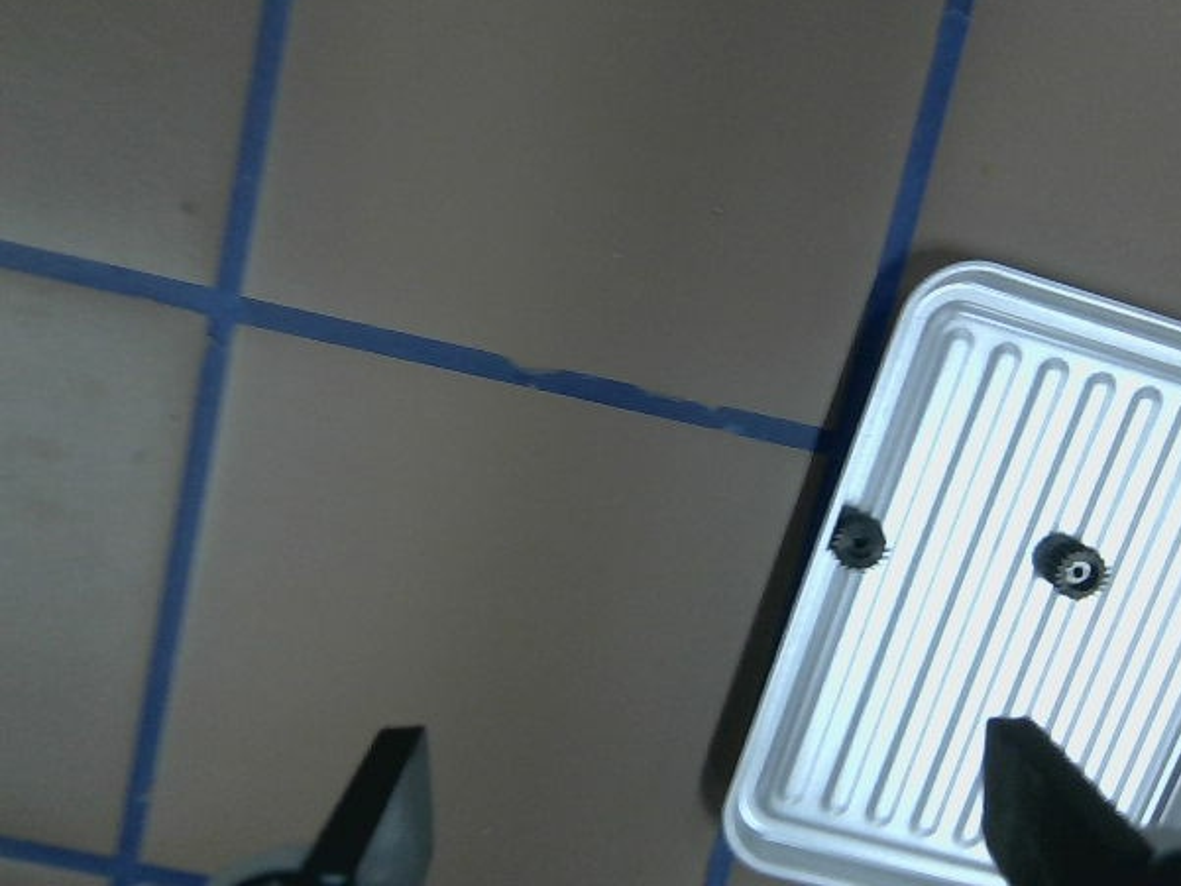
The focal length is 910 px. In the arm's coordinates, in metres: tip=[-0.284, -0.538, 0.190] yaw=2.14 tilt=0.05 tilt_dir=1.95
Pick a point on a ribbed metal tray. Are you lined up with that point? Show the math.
Ribbed metal tray: at (1036, 409)
Spot straight below the gripper: (640, 501)
Error right in the image ~ 0.155 m
Error up in the image ~ 0.033 m
Image right, in the arm's axes = (cos(yaw), sin(yaw)) = (cos(2.14), sin(2.14)) = (-0.539, 0.842)
Image up, in the arm's axes = (-sin(yaw), cos(yaw)) = (-0.842, -0.539)
Move = error right * image right + error up * image up = 0.155 * (-0.539, 0.842) + 0.033 * (-0.842, -0.539) = (-0.111, 0.113) m
Target = tip + move = (-0.284, -0.538) + (-0.111, 0.113) = (-0.395, -0.425) m
Distance to move = sqrt((-0.111)**2 + 0.113**2) = 0.158 m
Lined up (within 0.02 m)? 0.158 >= 0.02, so no
